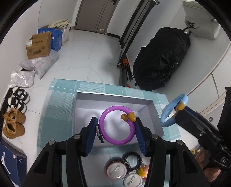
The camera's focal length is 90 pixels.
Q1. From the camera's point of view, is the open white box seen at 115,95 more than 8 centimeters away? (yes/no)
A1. yes

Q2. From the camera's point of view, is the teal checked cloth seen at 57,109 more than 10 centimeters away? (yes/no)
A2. yes

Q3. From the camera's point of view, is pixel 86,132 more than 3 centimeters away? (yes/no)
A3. yes

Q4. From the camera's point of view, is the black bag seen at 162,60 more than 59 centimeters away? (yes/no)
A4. no

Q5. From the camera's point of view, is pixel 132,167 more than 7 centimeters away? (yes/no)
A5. yes

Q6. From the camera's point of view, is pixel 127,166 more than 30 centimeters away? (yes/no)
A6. no

